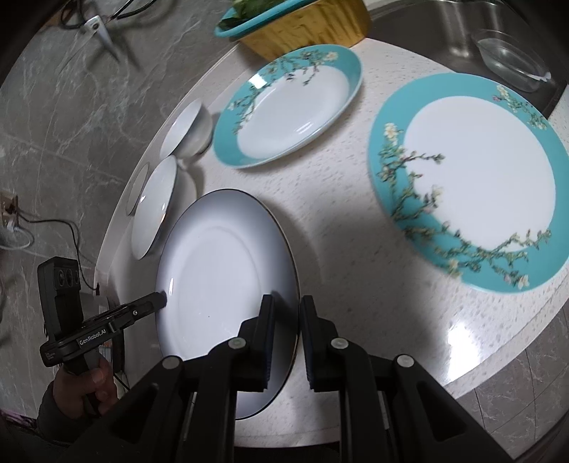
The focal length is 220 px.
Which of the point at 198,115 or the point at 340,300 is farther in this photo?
the point at 198,115

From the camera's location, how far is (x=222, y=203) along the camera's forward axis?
0.175m

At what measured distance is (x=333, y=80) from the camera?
0.199 metres

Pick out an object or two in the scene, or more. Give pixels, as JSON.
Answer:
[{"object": "teal plates", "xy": [473, 185]}]

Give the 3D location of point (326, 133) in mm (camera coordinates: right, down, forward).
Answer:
(40, -109, 190)

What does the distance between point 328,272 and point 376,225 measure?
0.158 feet

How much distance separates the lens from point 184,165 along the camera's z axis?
35.3 centimetres

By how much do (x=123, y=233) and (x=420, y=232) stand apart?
701mm

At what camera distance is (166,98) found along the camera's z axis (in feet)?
1.067

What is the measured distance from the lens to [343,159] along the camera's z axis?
6.80 inches

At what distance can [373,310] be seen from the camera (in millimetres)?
133

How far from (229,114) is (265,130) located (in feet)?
0.213

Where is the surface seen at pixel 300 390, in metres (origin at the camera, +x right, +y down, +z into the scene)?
(0.012, 0.114, 0.145)

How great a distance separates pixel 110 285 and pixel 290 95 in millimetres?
756

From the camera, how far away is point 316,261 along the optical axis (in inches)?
6.49

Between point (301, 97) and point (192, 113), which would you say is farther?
point (192, 113)

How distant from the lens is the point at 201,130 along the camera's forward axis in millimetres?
267

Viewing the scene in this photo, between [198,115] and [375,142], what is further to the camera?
[198,115]
